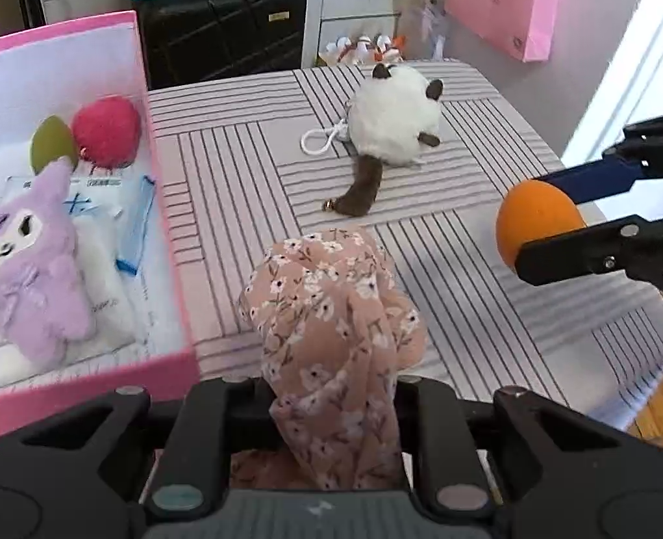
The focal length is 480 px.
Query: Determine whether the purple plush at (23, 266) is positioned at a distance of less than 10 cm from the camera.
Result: Nope.
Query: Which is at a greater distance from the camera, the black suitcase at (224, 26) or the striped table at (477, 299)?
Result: The black suitcase.
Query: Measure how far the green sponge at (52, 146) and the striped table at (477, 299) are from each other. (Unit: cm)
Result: About 33.6 cm.
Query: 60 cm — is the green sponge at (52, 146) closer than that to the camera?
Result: Yep.
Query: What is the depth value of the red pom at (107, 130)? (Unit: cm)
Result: About 33.5 cm.
